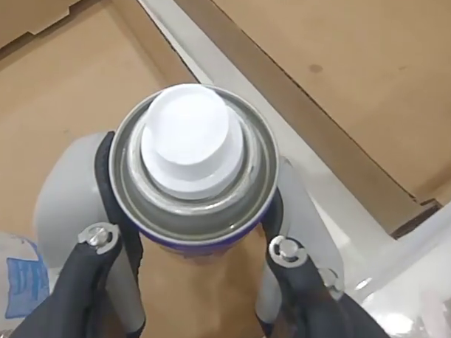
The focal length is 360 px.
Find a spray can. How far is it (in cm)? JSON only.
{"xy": [193, 157], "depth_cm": 8.8}
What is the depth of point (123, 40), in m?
0.287
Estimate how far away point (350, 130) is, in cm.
22.4
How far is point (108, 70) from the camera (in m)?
0.278
